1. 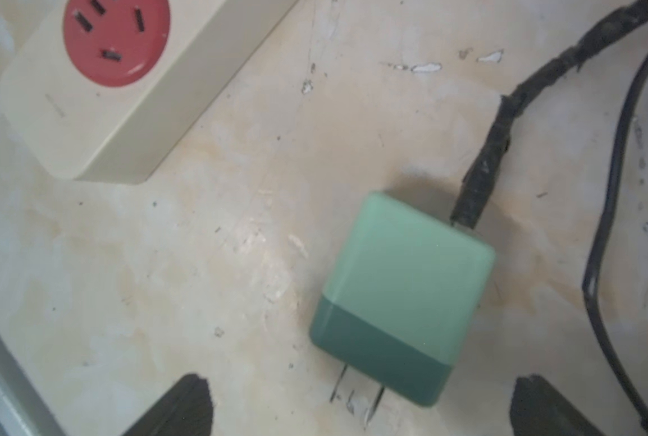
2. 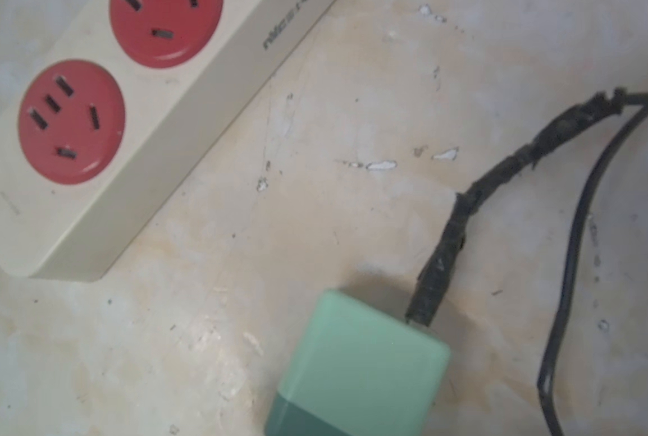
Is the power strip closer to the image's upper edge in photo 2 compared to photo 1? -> no
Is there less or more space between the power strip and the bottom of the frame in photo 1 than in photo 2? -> more
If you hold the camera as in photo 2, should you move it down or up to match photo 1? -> down
